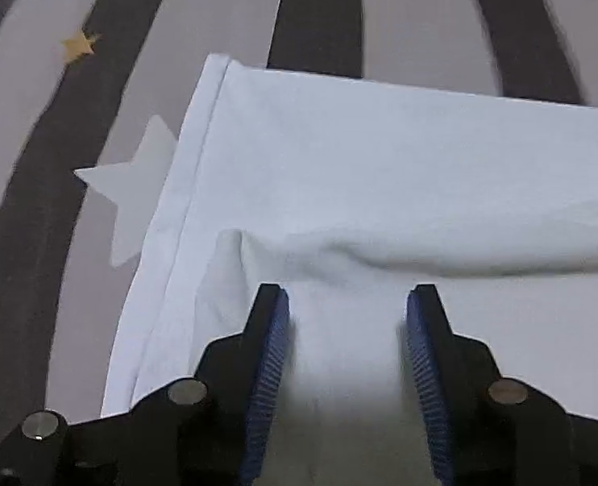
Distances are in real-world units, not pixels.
A straight line from the point at (453, 463) to the point at (232, 417) would be 0.038 metres long.
Comparing how far the point at (101, 158) and the point at (432, 410) are from the camera, the farther is the point at (101, 158).
From where the picture was taken, the point at (232, 417) is about 0.084 metres away.
